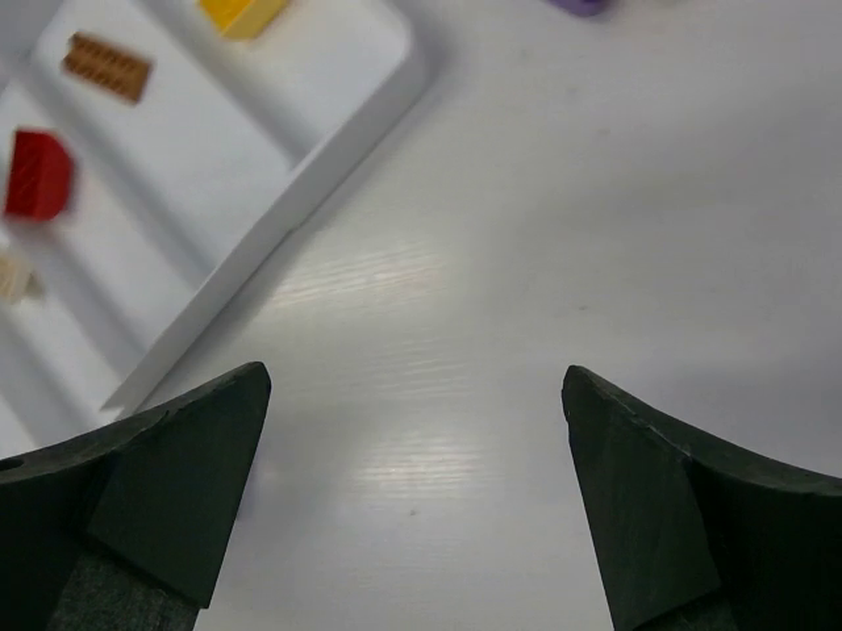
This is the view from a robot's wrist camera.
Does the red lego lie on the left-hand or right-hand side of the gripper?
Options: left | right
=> left
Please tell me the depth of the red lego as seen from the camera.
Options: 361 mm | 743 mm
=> 361 mm
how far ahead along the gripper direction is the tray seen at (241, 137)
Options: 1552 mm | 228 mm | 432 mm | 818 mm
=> 228 mm
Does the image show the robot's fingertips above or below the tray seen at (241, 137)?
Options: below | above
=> below
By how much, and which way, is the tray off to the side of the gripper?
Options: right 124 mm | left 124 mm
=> left 124 mm
